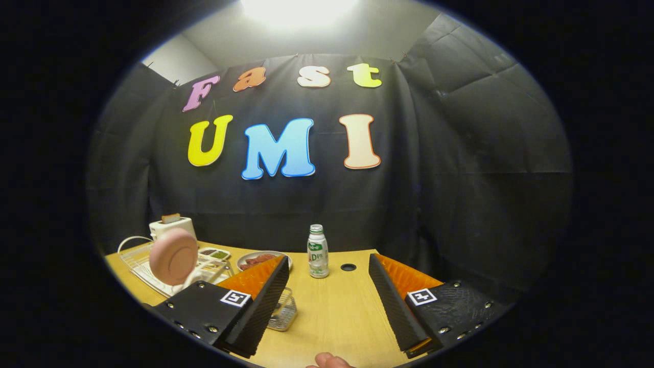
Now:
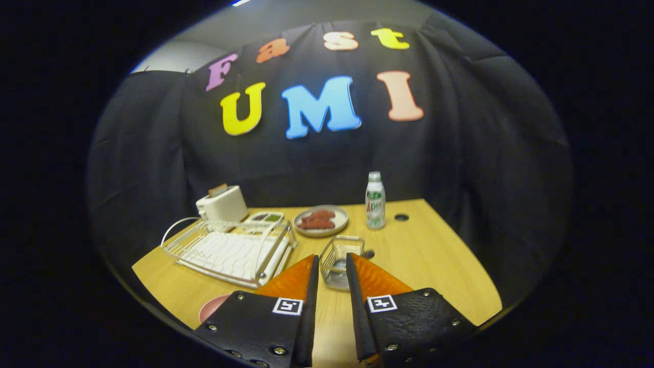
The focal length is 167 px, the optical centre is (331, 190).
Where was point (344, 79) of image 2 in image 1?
[305, 122]
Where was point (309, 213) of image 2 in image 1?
[255, 256]
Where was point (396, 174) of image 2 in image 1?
[345, 225]
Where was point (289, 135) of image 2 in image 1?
[244, 175]
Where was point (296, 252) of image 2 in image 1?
hidden
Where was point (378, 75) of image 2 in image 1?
[340, 119]
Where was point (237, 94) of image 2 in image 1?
[206, 122]
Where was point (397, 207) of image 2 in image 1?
[345, 257]
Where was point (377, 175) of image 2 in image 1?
[319, 228]
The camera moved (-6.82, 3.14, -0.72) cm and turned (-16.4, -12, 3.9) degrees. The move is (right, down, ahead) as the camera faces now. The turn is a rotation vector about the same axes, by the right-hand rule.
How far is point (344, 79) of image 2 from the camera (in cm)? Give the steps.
Match in image 1: (305, 122)
Lens distortion: too large to triangulate
Depth ≈ 59.7 cm
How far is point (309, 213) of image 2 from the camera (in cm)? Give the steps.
Match in image 1: (255, 256)
Lens distortion: too large to triangulate
Depth ≈ 67.4 cm
